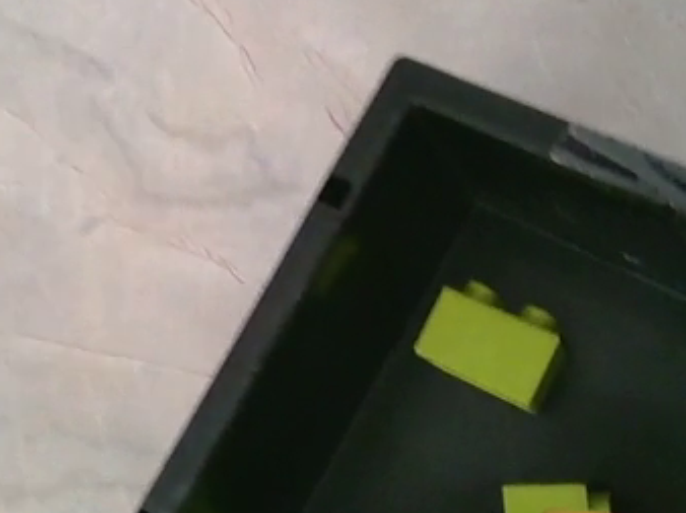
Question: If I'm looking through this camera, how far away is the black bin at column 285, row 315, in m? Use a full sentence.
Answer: In this image, the depth of the black bin at column 285, row 315 is roughly 0.180 metres.

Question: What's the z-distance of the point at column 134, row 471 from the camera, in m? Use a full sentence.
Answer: The point at column 134, row 471 is at a depth of 0.273 metres.

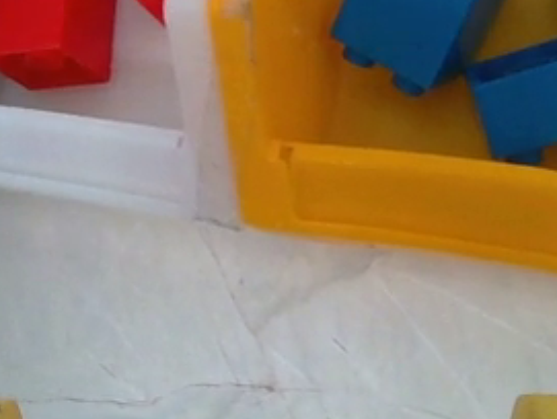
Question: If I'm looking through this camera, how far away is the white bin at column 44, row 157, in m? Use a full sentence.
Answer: In this image, the depth of the white bin at column 44, row 157 is roughly 0.225 metres.

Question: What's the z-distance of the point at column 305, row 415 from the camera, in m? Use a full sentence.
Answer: The point at column 305, row 415 is at a depth of 0.229 metres.

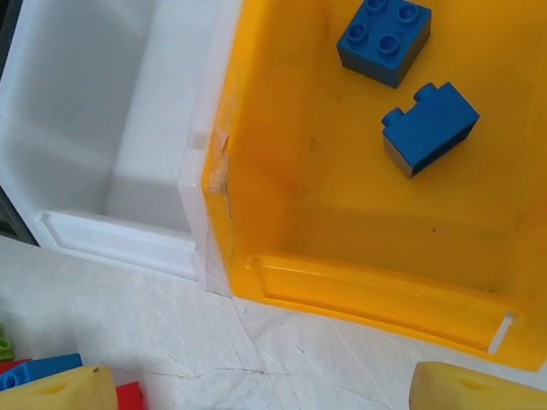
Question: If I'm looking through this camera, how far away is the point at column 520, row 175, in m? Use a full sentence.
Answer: In this image, the depth of the point at column 520, row 175 is roughly 0.187 metres.

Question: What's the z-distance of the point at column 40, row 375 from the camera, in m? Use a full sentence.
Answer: The point at column 40, row 375 is at a depth of 0.214 metres.

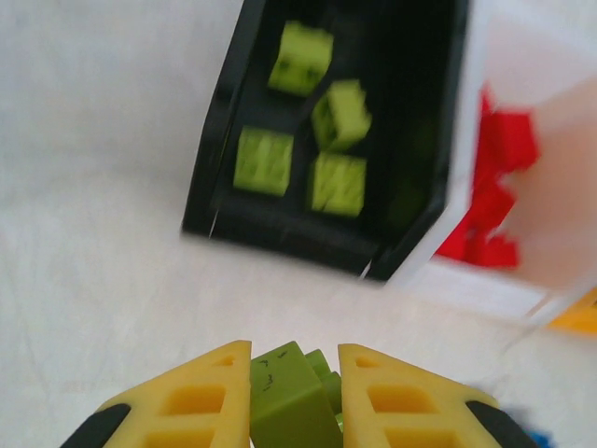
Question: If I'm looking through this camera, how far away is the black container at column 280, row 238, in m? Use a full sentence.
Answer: In this image, the depth of the black container at column 280, row 238 is roughly 0.195 metres.

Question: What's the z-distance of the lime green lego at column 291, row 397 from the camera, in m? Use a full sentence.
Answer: The lime green lego at column 291, row 397 is at a depth of 0.079 metres.

